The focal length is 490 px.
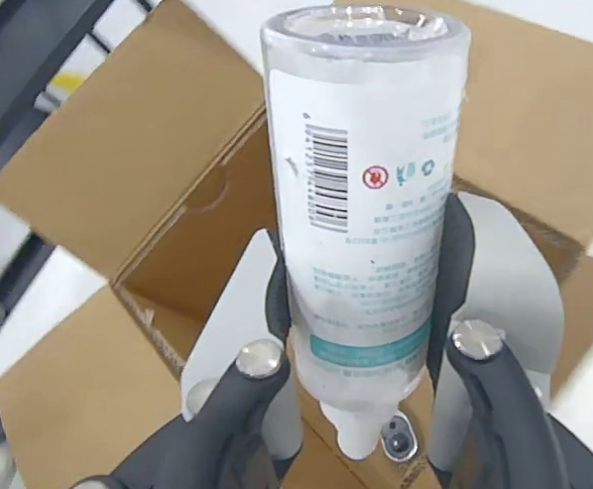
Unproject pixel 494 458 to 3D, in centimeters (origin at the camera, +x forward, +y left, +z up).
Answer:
(6.9, -2.8, -3.2)

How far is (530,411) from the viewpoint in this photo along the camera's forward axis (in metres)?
0.070

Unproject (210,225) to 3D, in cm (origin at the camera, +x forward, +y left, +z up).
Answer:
(48.1, 7.9, 1.3)

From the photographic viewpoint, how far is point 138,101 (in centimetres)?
44.3

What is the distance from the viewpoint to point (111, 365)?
0.404 meters

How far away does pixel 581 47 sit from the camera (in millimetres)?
288

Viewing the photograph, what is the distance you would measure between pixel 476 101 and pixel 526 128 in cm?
4.4

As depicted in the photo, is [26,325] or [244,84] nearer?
[244,84]

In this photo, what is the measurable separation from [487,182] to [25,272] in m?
1.207

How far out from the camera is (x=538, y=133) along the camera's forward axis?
0.961 ft

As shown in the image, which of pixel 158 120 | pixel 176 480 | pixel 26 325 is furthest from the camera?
pixel 26 325

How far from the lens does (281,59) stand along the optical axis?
81 millimetres

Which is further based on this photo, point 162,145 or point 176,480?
point 162,145

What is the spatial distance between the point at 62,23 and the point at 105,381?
727 mm

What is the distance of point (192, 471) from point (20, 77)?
3.066ft

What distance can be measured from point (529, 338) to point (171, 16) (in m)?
0.441

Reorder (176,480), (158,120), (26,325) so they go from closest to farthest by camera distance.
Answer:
(176,480) → (158,120) → (26,325)

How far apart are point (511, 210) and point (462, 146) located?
59mm

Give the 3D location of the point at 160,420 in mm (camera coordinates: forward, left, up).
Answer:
(359, 89, -121)

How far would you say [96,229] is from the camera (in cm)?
44.9

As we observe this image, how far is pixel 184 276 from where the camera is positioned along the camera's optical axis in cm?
49.5

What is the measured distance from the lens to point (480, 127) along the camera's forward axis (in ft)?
1.041
